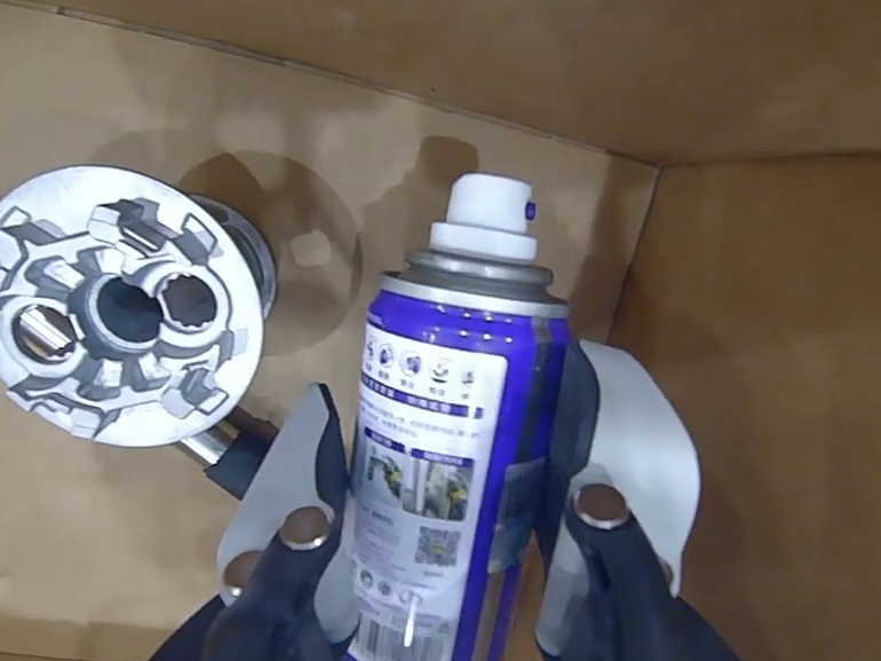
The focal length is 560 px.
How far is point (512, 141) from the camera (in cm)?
15.7
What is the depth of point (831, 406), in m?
0.100
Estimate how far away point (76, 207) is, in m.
0.101
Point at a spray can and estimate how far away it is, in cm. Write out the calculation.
Location: (467, 335)
Edges: (357, 425), (545, 458)
Size in pixels = sqrt((545 - 357)**2 + (458 - 425)**2) = 191 px
True size ~ 3.8 cm
Distance = focal length * true size / size in pixels = 560 * 3.8 / 191 = 11.1 cm
